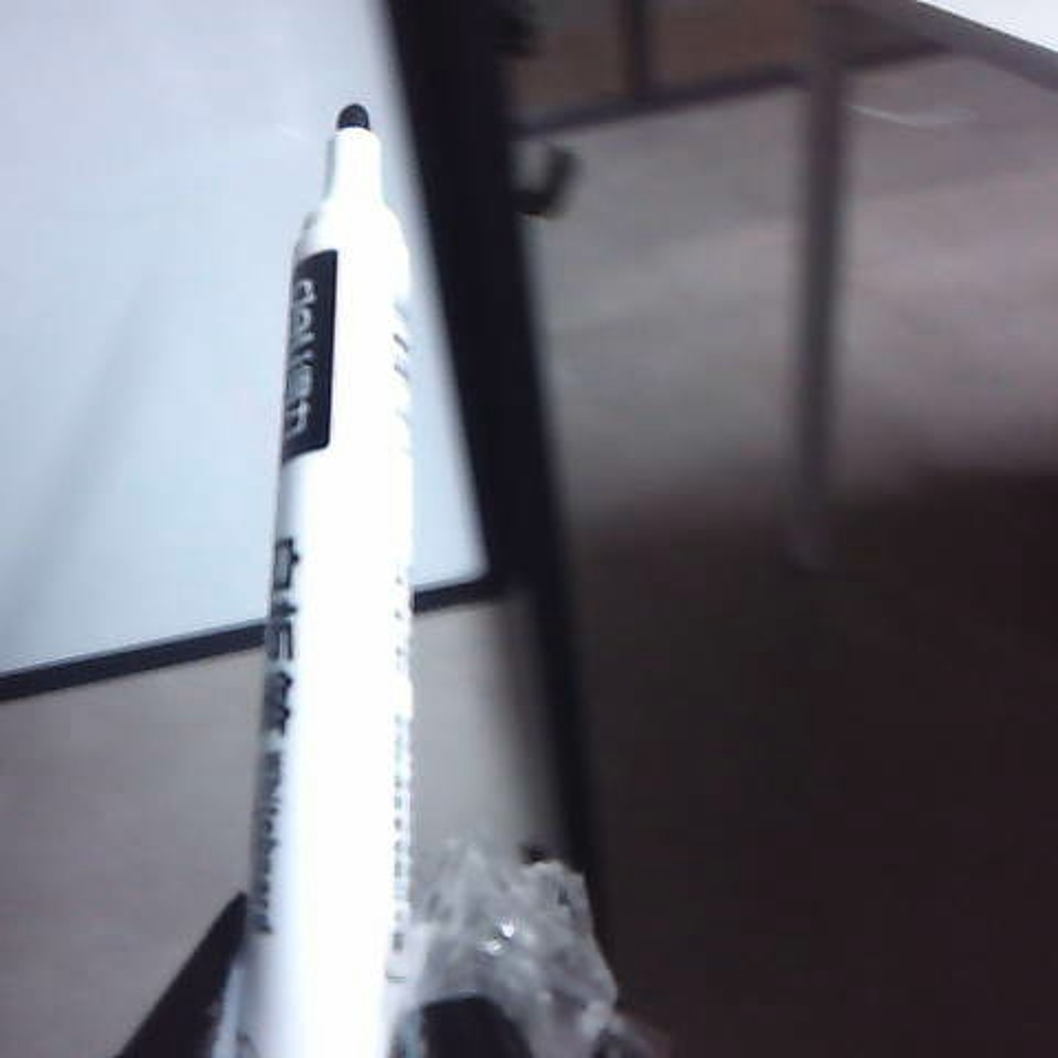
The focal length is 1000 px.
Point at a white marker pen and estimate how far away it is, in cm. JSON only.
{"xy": [327, 902], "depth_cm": 8.0}
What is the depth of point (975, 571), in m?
1.392
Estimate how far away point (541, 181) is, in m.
0.355
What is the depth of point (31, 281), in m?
0.353
